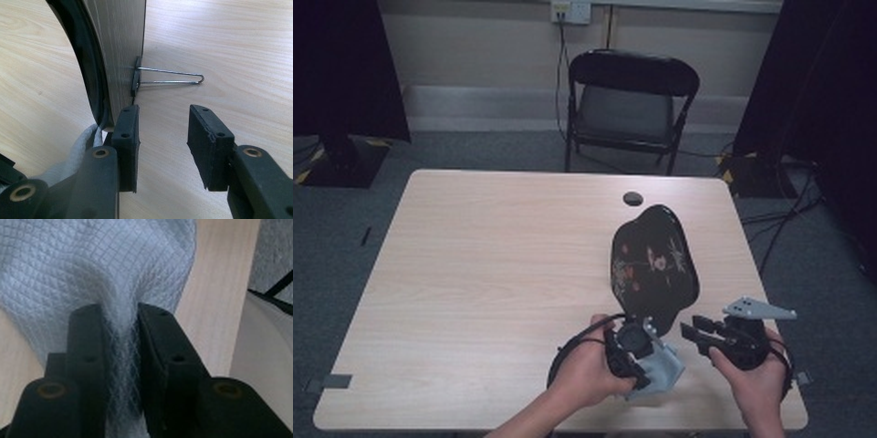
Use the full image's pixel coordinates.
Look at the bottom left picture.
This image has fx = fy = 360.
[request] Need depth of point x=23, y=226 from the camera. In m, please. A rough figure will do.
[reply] 0.09 metres
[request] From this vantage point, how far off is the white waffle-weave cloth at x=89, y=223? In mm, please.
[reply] 93 millimetres
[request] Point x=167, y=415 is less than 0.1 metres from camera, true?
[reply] yes
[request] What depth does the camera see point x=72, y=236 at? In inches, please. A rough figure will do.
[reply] 4 inches
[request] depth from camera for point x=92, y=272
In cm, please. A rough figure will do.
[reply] 9 centimetres
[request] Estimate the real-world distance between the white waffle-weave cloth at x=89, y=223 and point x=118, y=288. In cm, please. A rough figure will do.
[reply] 2 centimetres
